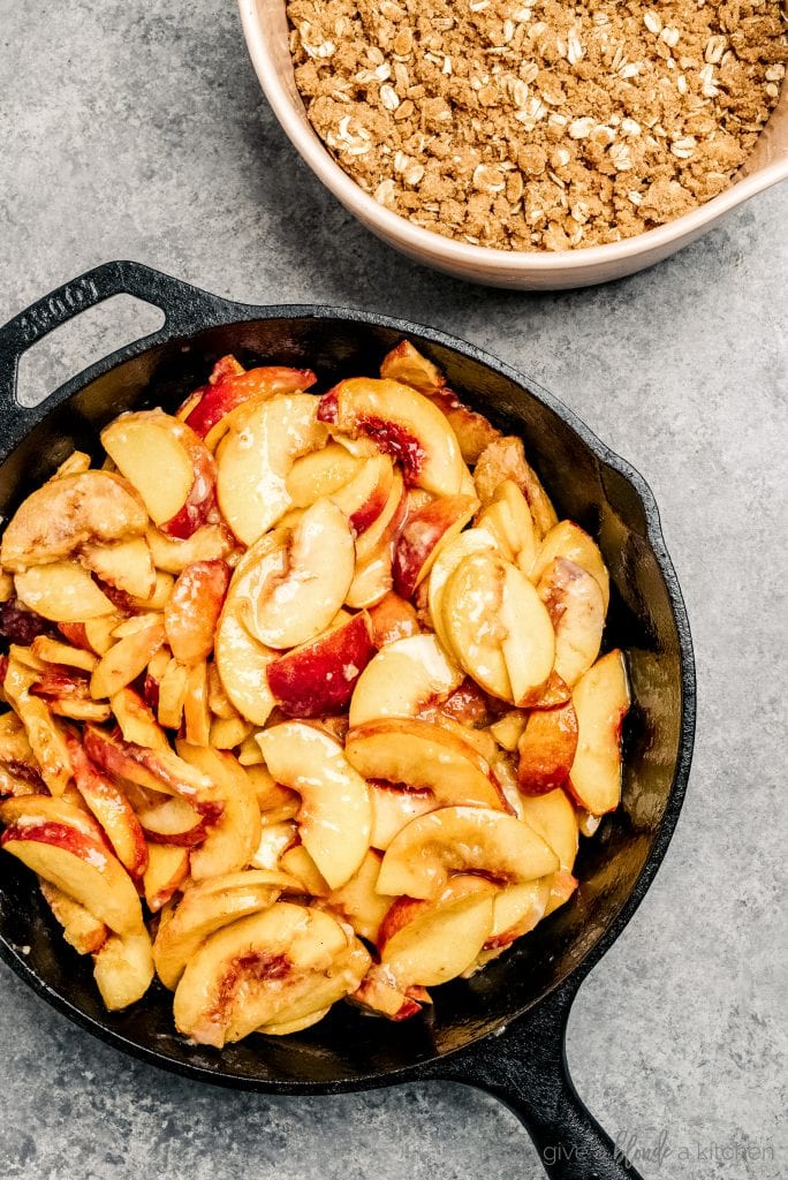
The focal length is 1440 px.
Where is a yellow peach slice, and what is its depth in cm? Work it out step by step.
Location: (462, 852)
Opposite edges: (383, 864), (545, 842)
Size in the image = sqrt((545 - 383)^2 + (864 - 842)^2) = 163 px
Actual size: about 6.1 cm
Depth = focal length * actual size / size in the image = 1440 * 6.1 / 163 = 53.9 cm
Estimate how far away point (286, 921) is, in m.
0.53
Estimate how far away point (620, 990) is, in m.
0.62
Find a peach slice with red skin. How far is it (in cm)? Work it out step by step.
Location: (262, 973)
Opposite edges: (175, 1013), (345, 935)
Size in the image = sqrt((345 - 175)^2 + (1013 - 935)^2) = 187 px
Actual size: about 7.0 cm
Depth = focal length * actual size / size in the image = 1440 * 7.0 / 187 = 53.9 cm
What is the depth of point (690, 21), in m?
0.57
